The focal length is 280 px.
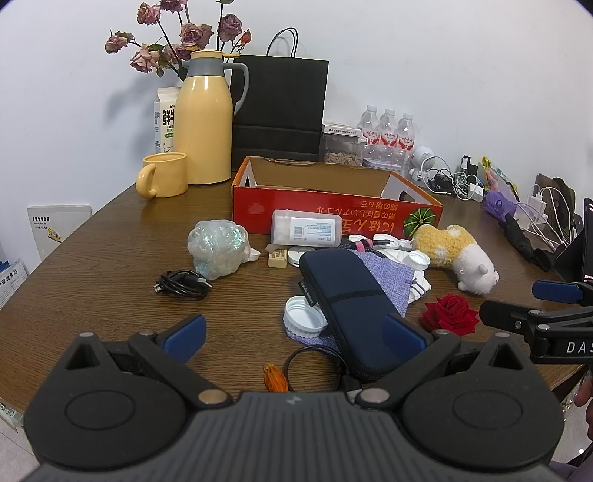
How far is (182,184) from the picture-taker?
0.527m

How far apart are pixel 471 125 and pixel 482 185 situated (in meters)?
0.231

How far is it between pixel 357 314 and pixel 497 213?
699 millimetres

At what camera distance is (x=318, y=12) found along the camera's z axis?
23.72 inches

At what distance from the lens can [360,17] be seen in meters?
0.612

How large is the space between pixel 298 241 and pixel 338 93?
0.630m

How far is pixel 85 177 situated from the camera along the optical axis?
2.577ft

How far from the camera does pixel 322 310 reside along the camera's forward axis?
0.222 meters

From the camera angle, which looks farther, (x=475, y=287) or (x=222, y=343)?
(x=475, y=287)

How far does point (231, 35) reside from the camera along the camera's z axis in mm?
498

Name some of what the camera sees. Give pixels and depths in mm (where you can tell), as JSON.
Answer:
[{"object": "navy zip case", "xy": [348, 297], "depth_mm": 226}, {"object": "open red cardboard box", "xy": [334, 210]}, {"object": "plush sheep", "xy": [456, 256], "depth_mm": 332}, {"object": "yellow thermos", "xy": [206, 122], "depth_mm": 528}, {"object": "black cable", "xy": [182, 286]}, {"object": "orange dried bud", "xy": [274, 378], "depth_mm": 182}]

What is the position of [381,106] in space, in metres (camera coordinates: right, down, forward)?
(0.272, -0.445, 0.761)

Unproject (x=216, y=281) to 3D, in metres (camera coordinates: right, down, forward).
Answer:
(-0.086, 0.037, 0.293)

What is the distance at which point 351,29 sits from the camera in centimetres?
63.3

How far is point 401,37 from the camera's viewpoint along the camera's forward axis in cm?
64.2

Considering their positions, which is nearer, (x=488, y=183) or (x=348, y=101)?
(x=348, y=101)

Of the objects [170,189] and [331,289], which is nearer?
[331,289]

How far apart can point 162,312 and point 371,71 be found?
2.773ft
